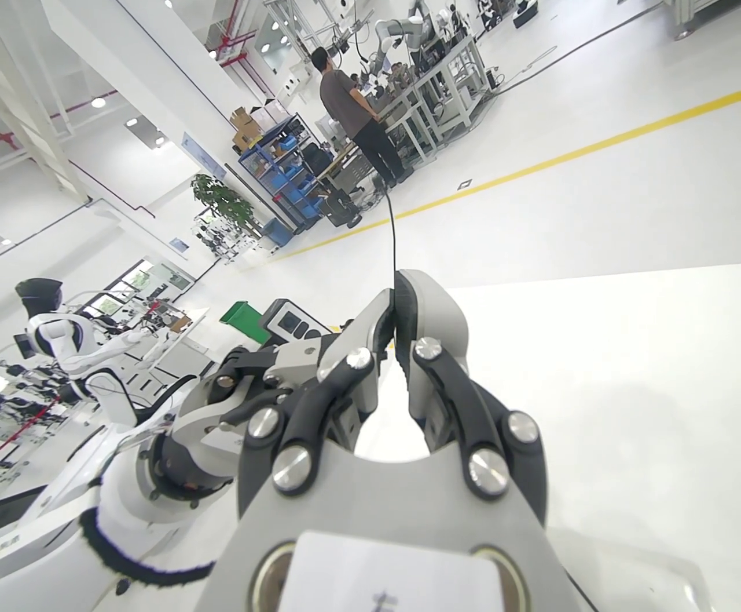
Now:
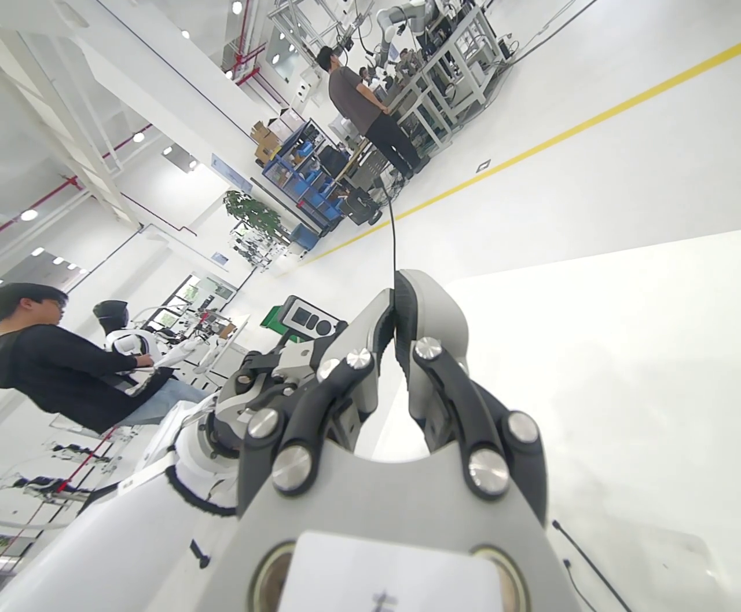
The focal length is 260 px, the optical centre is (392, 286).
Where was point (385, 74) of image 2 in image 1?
[377, 83]
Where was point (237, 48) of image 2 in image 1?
[224, 29]
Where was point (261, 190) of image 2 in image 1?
[235, 178]
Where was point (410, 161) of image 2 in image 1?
[394, 171]
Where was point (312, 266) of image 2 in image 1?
[283, 263]
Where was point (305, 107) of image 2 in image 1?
[291, 101]
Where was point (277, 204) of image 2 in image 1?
[251, 195]
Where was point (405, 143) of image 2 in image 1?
[391, 152]
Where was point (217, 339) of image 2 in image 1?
[167, 332]
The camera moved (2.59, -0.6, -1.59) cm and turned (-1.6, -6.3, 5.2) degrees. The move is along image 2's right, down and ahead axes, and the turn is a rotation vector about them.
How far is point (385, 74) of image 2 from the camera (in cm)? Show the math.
Match in image 1: (377, 83)
Lens distortion: small
With the camera's turn undone = (377, 83) rotated by (1.6, 6.3, -5.2) degrees = (387, 73)
Shift in x = 387 - 385 = 2 px, too small to triangulate
Depth by eye ~ 346.8 cm
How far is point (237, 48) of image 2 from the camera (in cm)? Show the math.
Match in image 1: (224, 29)
Lens distortion: small
With the camera's turn undone = (224, 29) rotated by (1.6, 6.3, -5.2) degrees = (237, 47)
Shift in y = 47 - 48 = -1 px, too small to triangulate
Depth by eye ~ 533.2 cm
